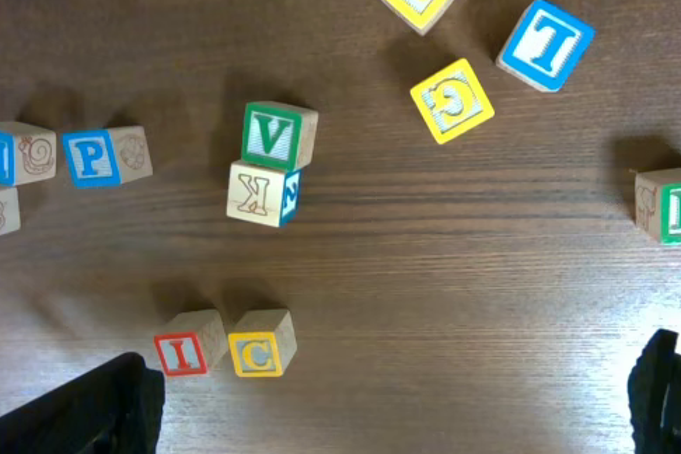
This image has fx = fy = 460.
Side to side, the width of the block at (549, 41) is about 31 mm.
